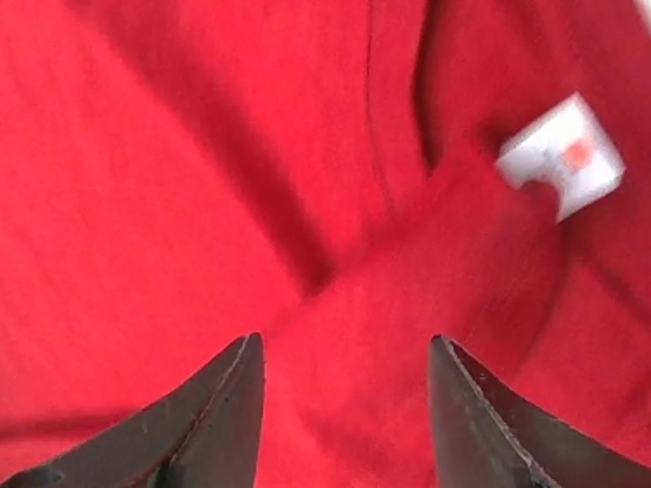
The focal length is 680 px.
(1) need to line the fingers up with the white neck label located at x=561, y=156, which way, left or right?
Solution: right
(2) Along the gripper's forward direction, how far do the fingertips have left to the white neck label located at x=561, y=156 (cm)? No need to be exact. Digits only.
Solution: 6
